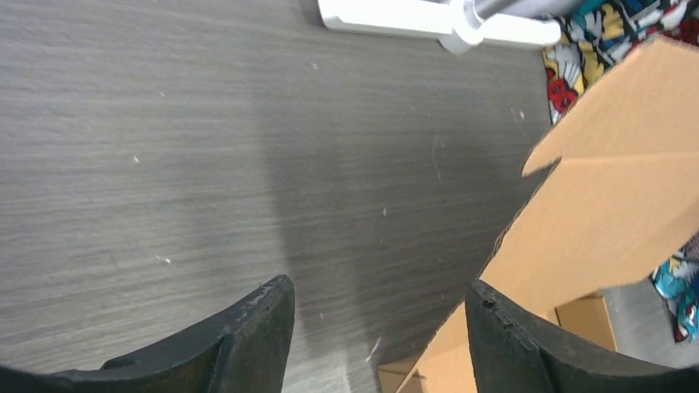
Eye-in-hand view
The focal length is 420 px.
For alignment with the box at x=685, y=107, what lateral step should the arm take (mm)? -> Roughly 155 mm right.
How much more must the gripper move forward for its fingers to be level with the box (mm)? -> Still 101 mm.
